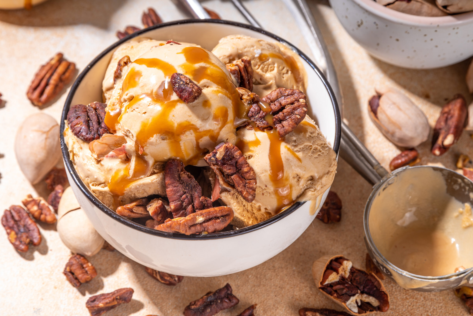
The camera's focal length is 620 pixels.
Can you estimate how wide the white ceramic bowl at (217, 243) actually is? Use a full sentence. The white ceramic bowl at (217, 243) is approximately 4.5 inches in width.
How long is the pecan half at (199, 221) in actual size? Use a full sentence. Along its longest axis, the pecan half at (199, 221) measures 1.2 inches.
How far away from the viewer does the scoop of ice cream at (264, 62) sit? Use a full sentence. Judging by eye, the scoop of ice cream at (264, 62) is 11.3 inches from the camera.
